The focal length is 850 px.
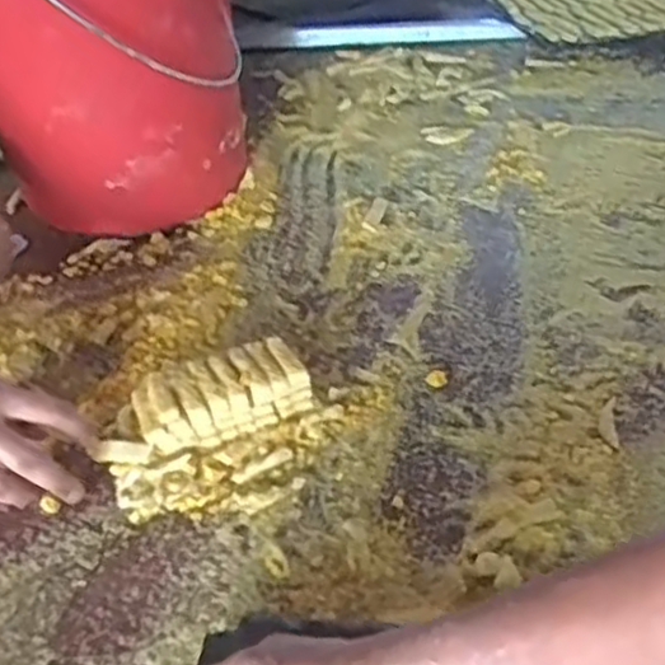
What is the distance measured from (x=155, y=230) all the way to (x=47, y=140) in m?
0.15

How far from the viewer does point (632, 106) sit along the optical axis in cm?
119.9

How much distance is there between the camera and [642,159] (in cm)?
108.1

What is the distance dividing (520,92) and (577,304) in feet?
1.81

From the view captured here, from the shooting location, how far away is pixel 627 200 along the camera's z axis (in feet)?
3.30

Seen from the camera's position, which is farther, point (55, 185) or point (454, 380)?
point (55, 185)

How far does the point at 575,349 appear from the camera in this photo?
31.68 inches

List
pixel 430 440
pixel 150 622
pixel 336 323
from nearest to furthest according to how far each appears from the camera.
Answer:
pixel 150 622
pixel 430 440
pixel 336 323

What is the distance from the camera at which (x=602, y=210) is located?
3.261 ft

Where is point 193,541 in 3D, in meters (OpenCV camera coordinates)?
(-0.105, 0.162, 0.673)

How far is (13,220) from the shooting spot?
1104 millimetres

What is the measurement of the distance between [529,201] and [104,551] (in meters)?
0.64

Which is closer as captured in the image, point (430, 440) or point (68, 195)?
point (430, 440)

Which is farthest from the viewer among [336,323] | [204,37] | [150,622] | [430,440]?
[204,37]

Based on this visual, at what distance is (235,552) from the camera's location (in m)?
0.66

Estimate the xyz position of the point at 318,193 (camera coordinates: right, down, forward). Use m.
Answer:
(-0.014, -0.174, 1.097)

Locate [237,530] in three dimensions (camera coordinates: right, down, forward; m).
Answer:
(-0.073, 0.156, 0.675)

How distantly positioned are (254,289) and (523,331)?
294 millimetres

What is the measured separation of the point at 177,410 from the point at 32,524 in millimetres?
141

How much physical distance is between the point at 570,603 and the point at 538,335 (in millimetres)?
474

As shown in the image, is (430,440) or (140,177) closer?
(430,440)

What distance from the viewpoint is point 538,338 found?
82.3cm

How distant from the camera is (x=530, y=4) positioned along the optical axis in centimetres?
147.5
